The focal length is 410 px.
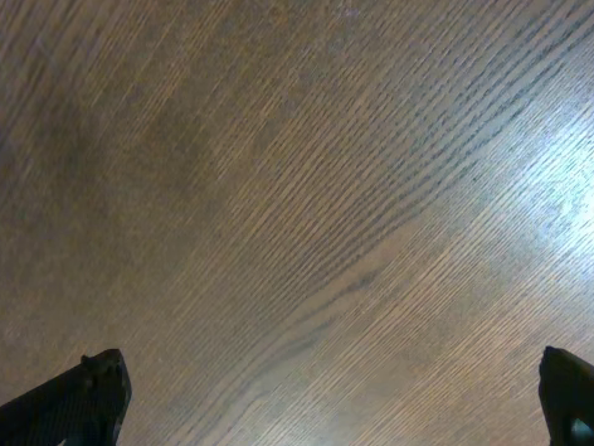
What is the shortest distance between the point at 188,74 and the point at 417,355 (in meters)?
0.193

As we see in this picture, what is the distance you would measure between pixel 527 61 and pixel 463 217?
0.257 feet

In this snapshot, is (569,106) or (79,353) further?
(79,353)

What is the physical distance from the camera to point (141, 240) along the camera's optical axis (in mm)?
214

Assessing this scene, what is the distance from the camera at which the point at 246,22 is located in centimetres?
17.8

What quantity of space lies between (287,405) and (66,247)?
0.499ft

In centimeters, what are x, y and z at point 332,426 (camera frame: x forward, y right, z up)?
(25.2, 2.3, -12.7)

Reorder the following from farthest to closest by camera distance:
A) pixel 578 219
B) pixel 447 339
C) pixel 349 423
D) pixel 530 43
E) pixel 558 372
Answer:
pixel 349 423
pixel 447 339
pixel 578 219
pixel 530 43
pixel 558 372

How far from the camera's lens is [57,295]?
22.6 cm

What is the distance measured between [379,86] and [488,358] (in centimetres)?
16.9

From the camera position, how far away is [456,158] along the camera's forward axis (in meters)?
0.195

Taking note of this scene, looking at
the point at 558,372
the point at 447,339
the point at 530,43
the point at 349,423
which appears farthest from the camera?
the point at 349,423

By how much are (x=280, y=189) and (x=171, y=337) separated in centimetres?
10.5

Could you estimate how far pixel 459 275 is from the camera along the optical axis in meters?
0.216

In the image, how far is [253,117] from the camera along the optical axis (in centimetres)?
19.2

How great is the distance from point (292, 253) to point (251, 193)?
0.038m

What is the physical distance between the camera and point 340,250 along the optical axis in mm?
212

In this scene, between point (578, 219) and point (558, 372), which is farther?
point (578, 219)

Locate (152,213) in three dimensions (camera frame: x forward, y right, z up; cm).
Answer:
(20.9, -7.1, 0.5)

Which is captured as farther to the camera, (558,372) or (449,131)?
(449,131)

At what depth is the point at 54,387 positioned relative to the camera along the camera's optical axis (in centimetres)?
7.9

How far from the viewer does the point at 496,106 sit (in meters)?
0.186

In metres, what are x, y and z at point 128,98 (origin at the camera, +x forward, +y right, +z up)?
(0.191, -0.076, 0.056)
